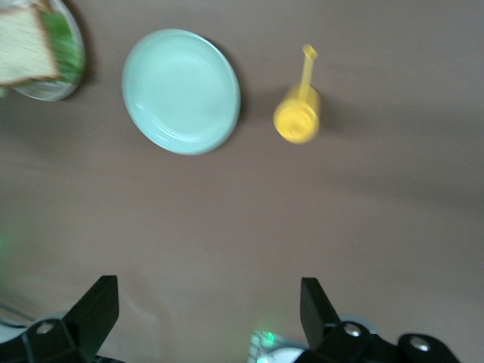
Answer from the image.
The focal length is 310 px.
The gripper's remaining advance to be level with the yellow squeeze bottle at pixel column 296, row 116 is 20.1cm.
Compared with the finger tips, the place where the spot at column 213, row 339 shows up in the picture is lower.
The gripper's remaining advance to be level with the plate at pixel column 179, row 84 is 37.9cm.
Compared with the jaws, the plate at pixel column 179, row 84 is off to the left.
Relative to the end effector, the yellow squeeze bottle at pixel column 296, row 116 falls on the right.
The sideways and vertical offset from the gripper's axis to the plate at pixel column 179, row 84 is 7.5cm left and 16.2cm up.
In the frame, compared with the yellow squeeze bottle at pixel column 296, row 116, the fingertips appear lower.
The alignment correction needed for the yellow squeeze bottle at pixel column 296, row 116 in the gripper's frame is 8.5cm right and 9.8cm up.
